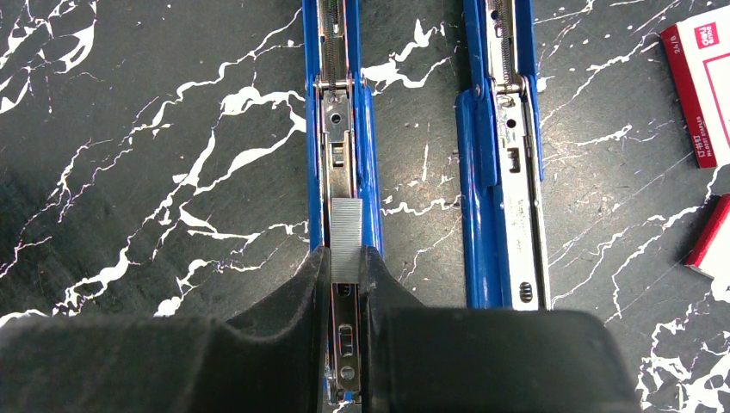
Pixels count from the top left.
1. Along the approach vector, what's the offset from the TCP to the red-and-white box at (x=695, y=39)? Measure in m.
Approximately 0.082 metres.
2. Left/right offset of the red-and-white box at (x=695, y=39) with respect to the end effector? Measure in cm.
Right 15.8 centimetres.
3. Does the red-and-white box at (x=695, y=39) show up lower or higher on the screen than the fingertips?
Higher.
